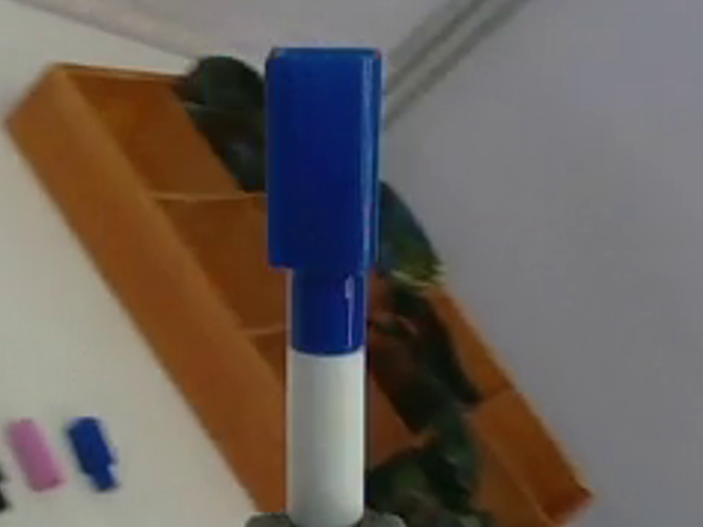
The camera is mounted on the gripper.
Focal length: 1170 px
Taking its longest dimension, the blue cap at (323, 93) measures about 1.3 inches.
The width across the blue cap at (323, 93) works out to 0.5 inches.
From where the picture was taken, the blue cap at (323, 93) is about 4.8 inches away.
The estimated depth of the pink cap at (25, 439) from the camera is 18.9 inches.
